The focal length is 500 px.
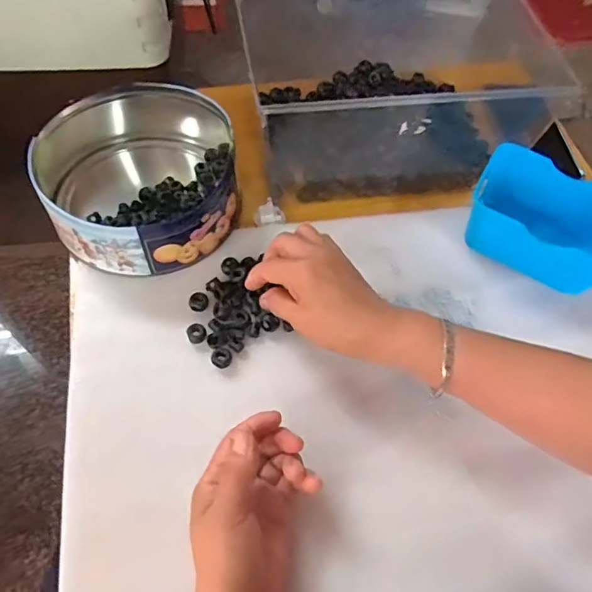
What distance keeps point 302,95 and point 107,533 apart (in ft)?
1.641

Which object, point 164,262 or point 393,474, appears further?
point 164,262

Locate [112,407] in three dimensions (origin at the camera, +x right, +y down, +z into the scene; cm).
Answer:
(-14.6, 8.9, 40.2)

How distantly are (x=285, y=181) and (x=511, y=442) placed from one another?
330mm

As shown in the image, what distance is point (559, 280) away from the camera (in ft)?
1.536

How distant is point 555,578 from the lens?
0.367m

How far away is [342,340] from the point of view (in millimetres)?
378

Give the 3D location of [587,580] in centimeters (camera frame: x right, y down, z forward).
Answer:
(20.9, 20.4, 36.0)

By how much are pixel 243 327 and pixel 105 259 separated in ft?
0.464

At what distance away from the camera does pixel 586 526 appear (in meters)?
0.370

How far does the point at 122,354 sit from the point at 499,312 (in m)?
0.347

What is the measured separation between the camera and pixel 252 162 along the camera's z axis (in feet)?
1.743

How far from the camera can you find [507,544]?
0.383 m

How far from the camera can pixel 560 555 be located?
0.371 m

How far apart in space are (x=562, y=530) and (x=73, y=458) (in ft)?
1.211

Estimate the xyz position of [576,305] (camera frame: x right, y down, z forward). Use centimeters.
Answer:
(27.1, 0.9, 48.6)

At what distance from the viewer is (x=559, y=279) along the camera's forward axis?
0.467m

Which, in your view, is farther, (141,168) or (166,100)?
(141,168)

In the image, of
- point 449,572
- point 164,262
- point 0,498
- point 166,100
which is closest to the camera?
point 449,572

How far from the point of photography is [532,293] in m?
0.485

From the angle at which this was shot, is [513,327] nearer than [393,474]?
No

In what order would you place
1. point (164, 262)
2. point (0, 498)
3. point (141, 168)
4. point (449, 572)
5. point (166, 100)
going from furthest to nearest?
1. point (0, 498)
2. point (141, 168)
3. point (166, 100)
4. point (164, 262)
5. point (449, 572)

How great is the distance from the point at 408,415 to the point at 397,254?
16.5 centimetres
